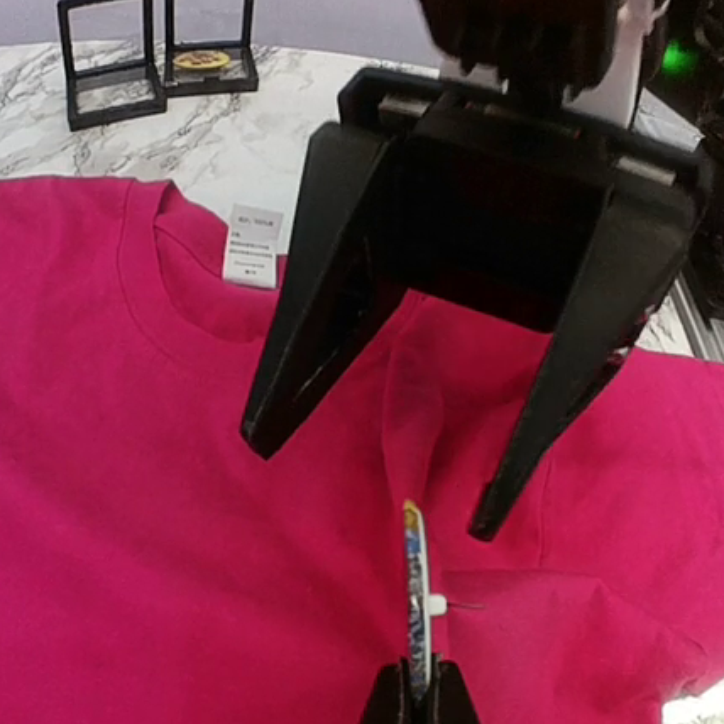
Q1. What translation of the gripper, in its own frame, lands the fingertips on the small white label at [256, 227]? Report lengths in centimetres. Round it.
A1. left by 8; up by 5; forward by 21

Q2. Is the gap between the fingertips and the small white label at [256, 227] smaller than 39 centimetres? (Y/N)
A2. Y.

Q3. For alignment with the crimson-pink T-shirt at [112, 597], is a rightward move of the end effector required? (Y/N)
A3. N.

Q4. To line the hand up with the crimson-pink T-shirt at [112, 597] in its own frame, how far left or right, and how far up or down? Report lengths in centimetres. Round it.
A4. left by 10; down by 4

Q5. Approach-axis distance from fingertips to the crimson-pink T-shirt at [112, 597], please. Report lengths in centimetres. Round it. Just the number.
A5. 6

